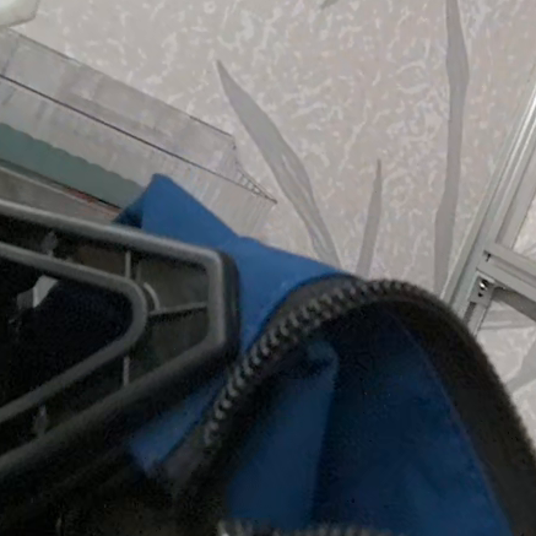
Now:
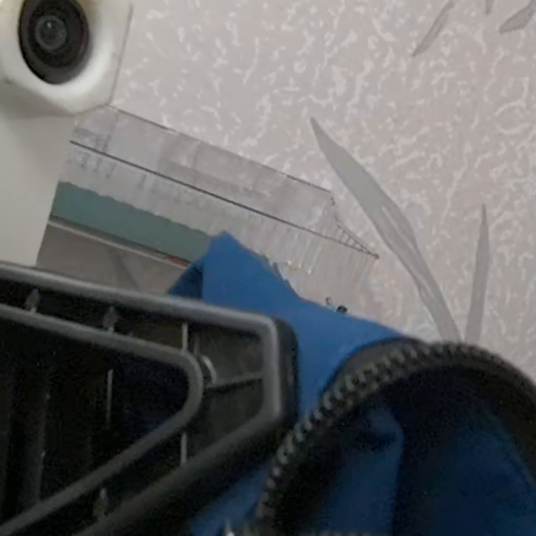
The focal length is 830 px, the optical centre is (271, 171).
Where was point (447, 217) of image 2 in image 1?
[343, 169]
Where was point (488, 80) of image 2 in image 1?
[392, 38]
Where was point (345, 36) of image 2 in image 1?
out of view
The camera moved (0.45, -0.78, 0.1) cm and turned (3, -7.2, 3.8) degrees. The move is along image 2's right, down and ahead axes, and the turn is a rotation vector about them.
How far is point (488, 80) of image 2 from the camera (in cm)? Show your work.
Match in image 1: (392, 38)
Lens distortion: small, but non-square pixels can throw off triangulation
Depth by eye ~ 74.7 cm
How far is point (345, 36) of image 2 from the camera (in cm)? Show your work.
Match in image 1: out of view, so can't triangulate
Depth by eye ~ 69.9 cm
